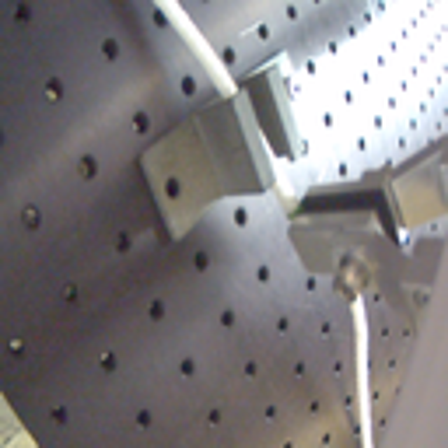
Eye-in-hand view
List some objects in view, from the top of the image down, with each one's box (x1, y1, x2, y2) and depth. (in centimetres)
1. white cable: [154, 0, 238, 98]; 14.2 cm
2. metal bracket: [245, 66, 304, 161]; 14.0 cm
3. metal bracket: [140, 91, 273, 242]; 14.6 cm
4. white cable: [350, 294, 374, 448]; 19.6 cm

